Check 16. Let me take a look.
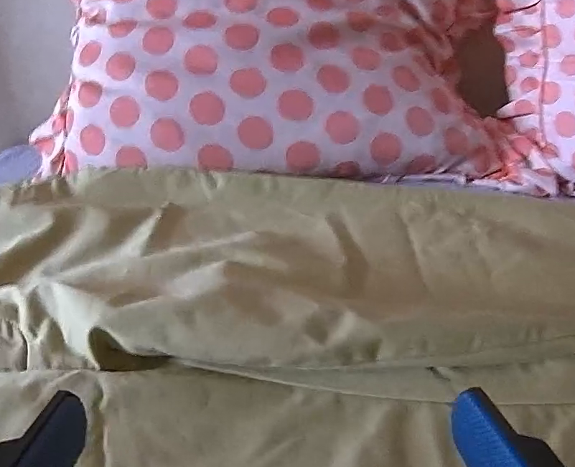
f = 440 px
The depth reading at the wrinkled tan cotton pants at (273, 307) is 21.1 cm.
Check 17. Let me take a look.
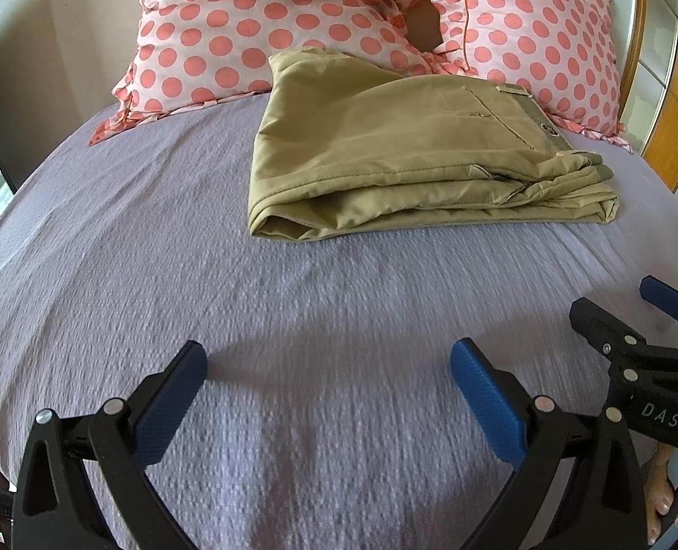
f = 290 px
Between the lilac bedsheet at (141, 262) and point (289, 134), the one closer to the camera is the lilac bedsheet at (141, 262).
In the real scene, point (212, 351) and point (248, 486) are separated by 5.8 cm, point to point.
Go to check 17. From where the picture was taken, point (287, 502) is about 7.9 cm away.
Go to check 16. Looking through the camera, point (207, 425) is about 18.2 cm away.
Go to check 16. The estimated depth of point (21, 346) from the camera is 20.7 cm.
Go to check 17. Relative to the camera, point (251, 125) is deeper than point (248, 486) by 15.9 cm.
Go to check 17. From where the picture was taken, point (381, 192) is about 14.2 cm away.
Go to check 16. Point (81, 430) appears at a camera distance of 9.8 cm.
